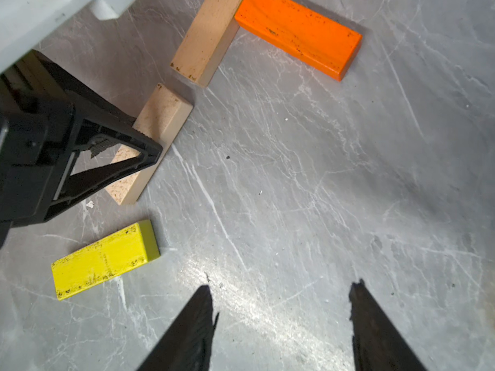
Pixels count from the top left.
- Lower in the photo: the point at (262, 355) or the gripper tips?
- In the photo, the point at (262, 355) appears lower than the gripper tips.
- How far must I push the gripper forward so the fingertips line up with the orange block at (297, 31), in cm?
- Along the tool axis, the orange block at (297, 31) sits beyond the tool tip by 14.1cm.
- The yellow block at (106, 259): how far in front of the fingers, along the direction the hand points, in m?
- Along the tool axis, the yellow block at (106, 259) sits beyond the tool tip by 0.090m.
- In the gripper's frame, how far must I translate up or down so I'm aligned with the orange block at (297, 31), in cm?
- The gripper's vertical error to the orange block at (297, 31), expressed in its own frame, is 6.9cm up.
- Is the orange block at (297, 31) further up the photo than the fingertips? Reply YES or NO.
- YES.
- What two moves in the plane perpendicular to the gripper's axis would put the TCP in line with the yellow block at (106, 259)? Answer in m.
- The alignment correction needed for the yellow block at (106, 259) in the gripper's own frame is 0.139m left and 0.082m down.
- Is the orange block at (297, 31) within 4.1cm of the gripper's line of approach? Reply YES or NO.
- NO
